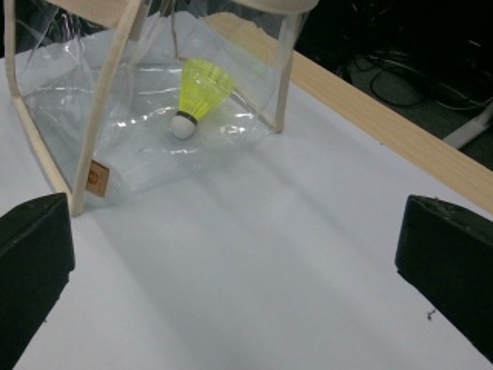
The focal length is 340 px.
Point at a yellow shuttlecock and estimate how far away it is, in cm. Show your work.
Location: (202, 93)
Opposite edges: (172, 116), (217, 67)
Apparent size = √((217 - 172)² + (116 - 67)²) = 67 px
Actual size ≈ 7.2 cm
Distance from the camera = focal length · actual size / apparent size = 340 · 7.2 / 67 = 36.5 cm
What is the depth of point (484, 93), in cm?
152.6
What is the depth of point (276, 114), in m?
0.37
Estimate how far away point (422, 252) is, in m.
0.08
